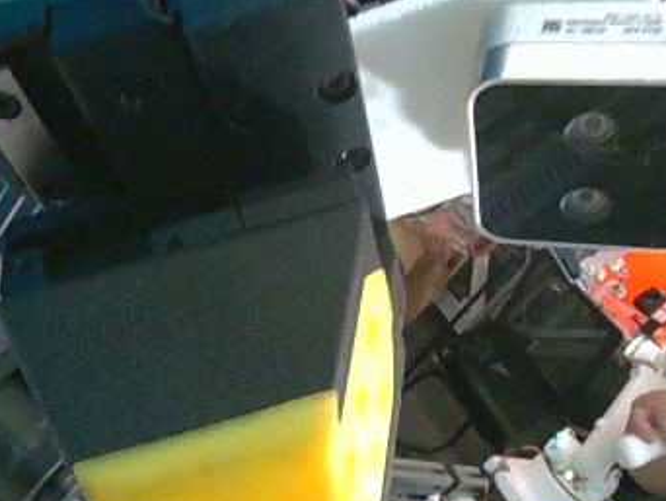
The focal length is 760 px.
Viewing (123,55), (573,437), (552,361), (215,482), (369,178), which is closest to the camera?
(215,482)

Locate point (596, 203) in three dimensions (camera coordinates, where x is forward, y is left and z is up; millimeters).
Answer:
(138, -49, 9)

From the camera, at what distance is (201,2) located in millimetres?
113

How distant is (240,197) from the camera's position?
0.414 ft

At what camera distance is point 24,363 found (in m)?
0.109

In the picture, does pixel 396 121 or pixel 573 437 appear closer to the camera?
pixel 396 121

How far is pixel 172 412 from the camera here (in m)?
0.099

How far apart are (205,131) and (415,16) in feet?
0.146

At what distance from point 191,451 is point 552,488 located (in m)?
0.989

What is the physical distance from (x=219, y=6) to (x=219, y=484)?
6.7 centimetres

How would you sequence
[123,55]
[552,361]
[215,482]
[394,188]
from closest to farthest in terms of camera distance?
[215,482] → [123,55] → [394,188] → [552,361]

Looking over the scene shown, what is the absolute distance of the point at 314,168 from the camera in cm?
13.1

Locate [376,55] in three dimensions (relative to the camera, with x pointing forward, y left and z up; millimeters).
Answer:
(142, -8, 36)

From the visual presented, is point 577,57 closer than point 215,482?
No

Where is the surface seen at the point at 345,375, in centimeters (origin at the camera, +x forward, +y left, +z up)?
(10.2, -0.2, -1.7)

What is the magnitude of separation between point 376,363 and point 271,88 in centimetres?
4.7

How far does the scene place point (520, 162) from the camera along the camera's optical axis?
5.29 inches

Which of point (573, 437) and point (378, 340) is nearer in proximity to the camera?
point (378, 340)

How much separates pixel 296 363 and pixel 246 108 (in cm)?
4.3

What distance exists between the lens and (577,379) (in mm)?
2665

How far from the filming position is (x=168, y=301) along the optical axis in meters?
0.111

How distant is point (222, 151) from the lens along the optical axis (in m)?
0.127

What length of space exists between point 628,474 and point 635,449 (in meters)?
0.115
